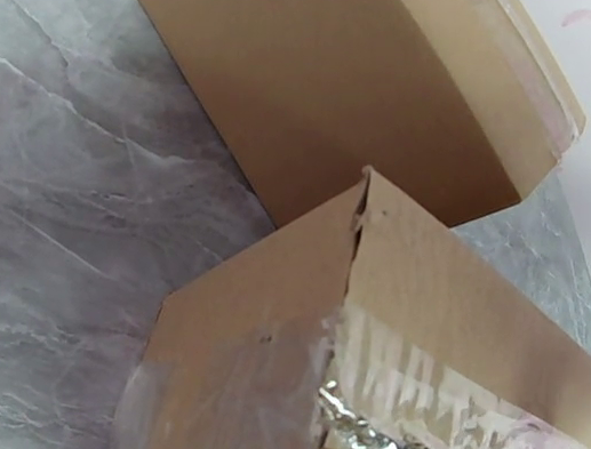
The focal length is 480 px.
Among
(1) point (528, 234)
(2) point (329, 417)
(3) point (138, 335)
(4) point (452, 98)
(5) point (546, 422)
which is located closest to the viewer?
(2) point (329, 417)

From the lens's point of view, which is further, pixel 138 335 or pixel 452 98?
pixel 138 335

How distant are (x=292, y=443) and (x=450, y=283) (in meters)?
0.065

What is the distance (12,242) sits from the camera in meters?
0.207

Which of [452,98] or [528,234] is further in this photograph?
[528,234]

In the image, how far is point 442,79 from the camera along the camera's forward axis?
17.5 centimetres

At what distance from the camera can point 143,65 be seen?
281 mm

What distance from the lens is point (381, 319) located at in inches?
4.37

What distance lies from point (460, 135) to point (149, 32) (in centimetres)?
21.6

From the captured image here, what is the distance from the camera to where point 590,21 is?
0.595 meters

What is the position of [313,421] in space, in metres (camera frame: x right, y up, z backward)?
(0.004, -0.039, -0.091)

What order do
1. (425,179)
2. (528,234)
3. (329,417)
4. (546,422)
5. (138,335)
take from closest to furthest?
(329,417)
(546,422)
(425,179)
(138,335)
(528,234)

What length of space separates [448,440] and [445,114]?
12.5cm

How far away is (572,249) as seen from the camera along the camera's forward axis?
603mm

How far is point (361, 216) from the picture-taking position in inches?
4.76

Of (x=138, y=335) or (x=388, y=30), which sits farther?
(x=138, y=335)

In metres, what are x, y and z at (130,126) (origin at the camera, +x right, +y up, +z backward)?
(-0.096, 0.057, -0.265)

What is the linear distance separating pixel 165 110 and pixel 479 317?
0.222 meters

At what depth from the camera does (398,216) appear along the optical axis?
127mm

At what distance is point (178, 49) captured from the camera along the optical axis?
0.939 ft

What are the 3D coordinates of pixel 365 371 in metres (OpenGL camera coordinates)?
(0.015, -0.032, -0.102)

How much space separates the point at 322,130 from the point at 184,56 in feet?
0.372

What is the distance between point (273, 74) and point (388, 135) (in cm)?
7.1
